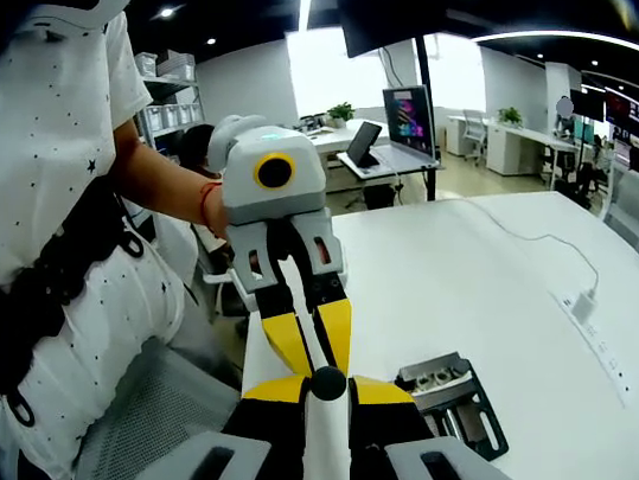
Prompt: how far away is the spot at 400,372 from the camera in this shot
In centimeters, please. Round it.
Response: The spot at 400,372 sits about 25cm away.

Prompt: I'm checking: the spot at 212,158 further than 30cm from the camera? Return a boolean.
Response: False

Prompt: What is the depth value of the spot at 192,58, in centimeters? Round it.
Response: I'd say 197cm.

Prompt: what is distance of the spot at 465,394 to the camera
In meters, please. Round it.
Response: Roughly 0.20m.

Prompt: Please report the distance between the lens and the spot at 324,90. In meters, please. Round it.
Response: Roughly 3.67m.

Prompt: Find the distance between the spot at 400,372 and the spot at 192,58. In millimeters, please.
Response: 3146mm or so.

